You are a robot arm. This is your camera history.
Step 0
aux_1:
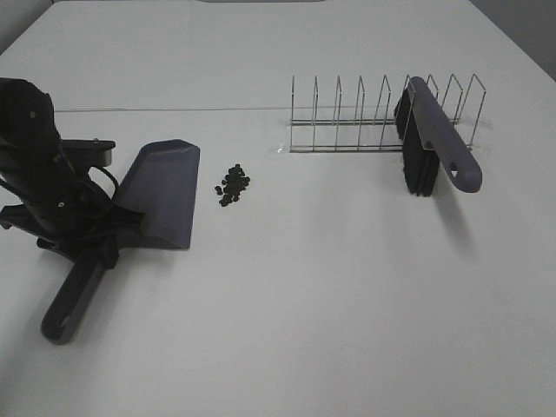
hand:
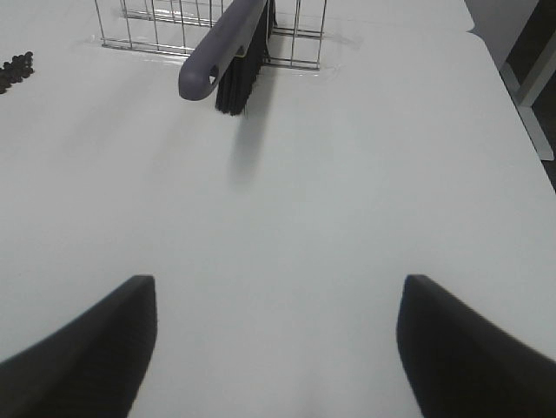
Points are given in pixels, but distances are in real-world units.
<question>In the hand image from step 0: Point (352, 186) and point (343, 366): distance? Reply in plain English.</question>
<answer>approx 19.2 cm</answer>
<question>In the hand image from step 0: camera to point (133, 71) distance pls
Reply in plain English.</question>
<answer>Maybe 56.7 cm.</answer>
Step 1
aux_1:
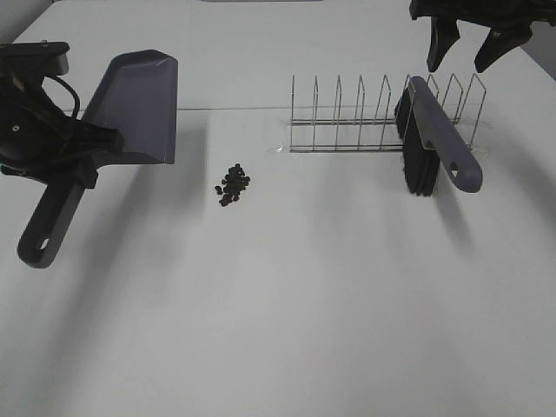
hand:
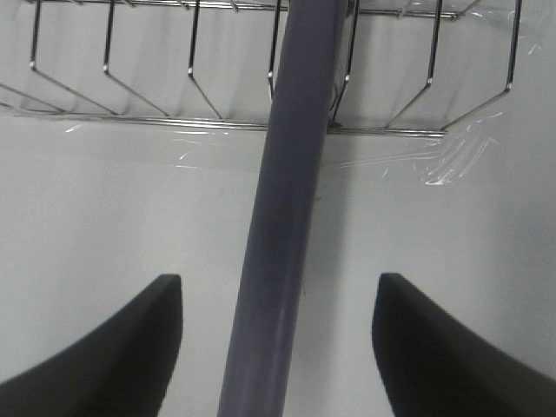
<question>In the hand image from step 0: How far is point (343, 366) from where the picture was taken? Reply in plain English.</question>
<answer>Depth: 33.6 cm.</answer>
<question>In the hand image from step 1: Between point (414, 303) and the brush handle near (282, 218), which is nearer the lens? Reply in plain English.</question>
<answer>The closer one is point (414, 303).</answer>
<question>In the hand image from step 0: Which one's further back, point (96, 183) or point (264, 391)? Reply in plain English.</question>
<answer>Point (96, 183) is further.</answer>
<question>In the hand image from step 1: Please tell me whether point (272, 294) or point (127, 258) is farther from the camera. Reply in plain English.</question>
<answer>My answer is point (127, 258).</answer>
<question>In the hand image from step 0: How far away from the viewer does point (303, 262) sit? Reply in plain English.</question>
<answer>39.6 cm, roughly.</answer>
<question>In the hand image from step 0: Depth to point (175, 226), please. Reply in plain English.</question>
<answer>41.4 cm.</answer>
